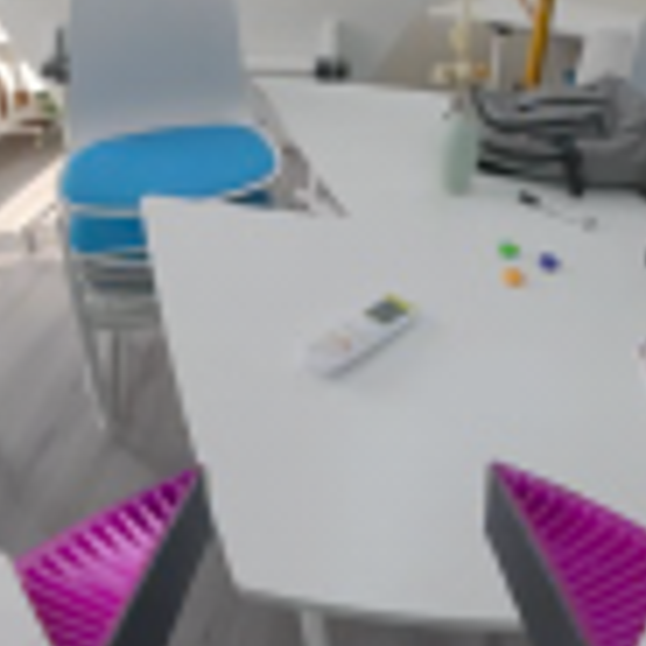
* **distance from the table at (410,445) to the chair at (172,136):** 983 millimeters
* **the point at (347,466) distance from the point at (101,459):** 1110 millimeters
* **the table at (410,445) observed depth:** 626 millimeters
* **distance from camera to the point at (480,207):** 1016 millimeters
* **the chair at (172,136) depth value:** 1321 millimeters
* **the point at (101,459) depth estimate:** 1512 millimeters
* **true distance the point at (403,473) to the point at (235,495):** 166 millimeters
